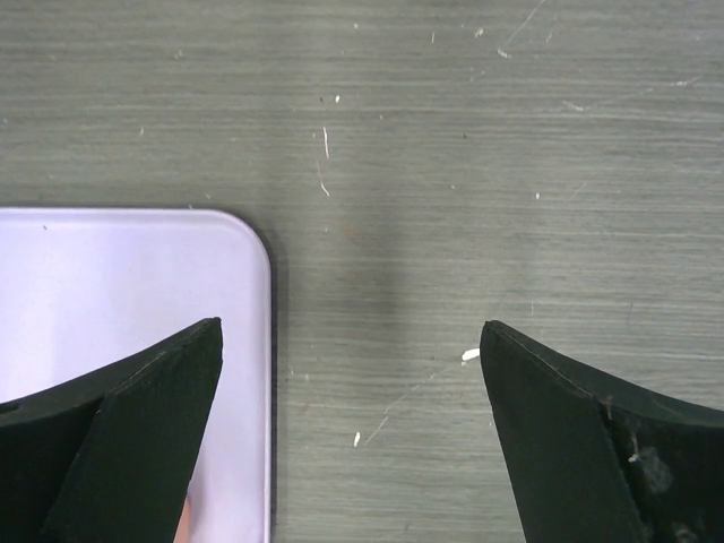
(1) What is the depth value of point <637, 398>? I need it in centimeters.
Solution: 8.1 cm.
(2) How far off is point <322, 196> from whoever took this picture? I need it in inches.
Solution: 9.9 in.
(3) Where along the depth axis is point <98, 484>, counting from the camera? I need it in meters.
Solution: 0.080 m.
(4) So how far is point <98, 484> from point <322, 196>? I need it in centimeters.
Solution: 19.3 cm.
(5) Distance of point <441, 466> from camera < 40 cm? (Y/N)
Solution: Y.
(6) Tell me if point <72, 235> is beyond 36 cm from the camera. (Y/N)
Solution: N.
